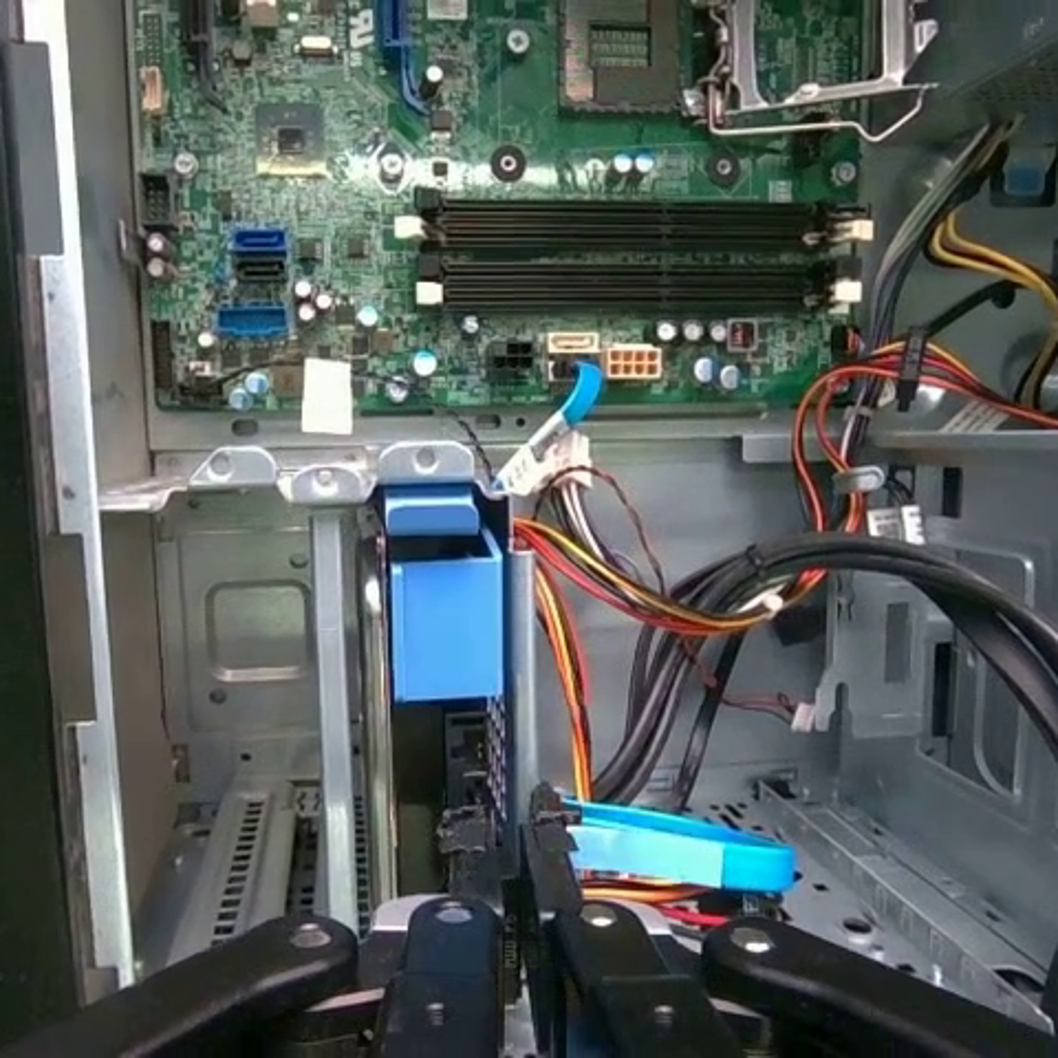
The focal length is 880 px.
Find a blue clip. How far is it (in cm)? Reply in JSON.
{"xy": [642, 843], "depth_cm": 17.0}
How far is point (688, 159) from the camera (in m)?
0.30
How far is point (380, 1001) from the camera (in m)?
0.10
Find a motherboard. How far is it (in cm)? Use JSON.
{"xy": [466, 199], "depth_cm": 29.4}
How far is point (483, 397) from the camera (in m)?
0.30
